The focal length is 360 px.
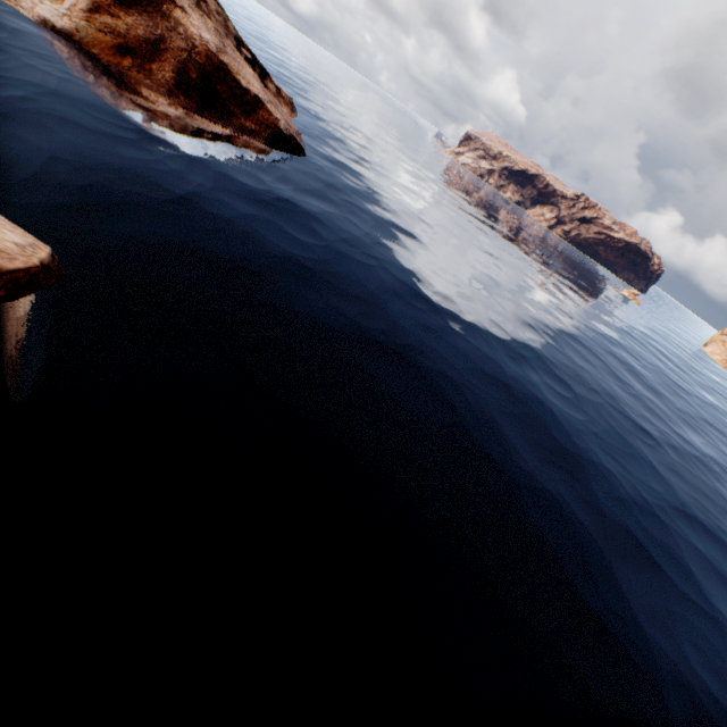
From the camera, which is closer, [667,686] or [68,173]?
[667,686]

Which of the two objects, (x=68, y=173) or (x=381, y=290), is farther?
(x=381, y=290)

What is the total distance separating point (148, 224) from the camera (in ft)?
48.1

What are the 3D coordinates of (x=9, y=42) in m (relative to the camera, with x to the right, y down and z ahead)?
(-19.32, -17.52, 19.84)

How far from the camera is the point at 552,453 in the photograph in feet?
59.3

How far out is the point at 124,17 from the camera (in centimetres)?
2511

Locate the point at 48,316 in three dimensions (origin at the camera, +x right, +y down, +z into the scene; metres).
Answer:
(-8.35, -1.25, 9.62)

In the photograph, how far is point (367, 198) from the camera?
35000 mm

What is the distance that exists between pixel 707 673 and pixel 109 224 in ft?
87.4

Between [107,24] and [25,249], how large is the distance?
28511mm

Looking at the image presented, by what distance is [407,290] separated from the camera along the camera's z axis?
23500 millimetres

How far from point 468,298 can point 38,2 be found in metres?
35.3

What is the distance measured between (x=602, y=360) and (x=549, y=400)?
1895 cm

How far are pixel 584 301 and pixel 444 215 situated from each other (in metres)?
27.3

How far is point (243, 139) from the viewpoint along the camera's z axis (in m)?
28.5

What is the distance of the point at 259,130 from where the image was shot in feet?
97.8

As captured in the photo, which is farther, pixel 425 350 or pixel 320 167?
pixel 320 167

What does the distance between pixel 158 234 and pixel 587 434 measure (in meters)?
24.8

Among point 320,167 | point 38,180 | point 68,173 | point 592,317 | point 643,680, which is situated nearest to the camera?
point 643,680

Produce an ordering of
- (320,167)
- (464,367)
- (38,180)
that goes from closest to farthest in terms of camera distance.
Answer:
(38,180) → (464,367) → (320,167)

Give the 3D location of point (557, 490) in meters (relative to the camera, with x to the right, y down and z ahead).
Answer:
(8.52, 5.57, 15.99)

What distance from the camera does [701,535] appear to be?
20031 mm

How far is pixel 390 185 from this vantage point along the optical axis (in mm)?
44781
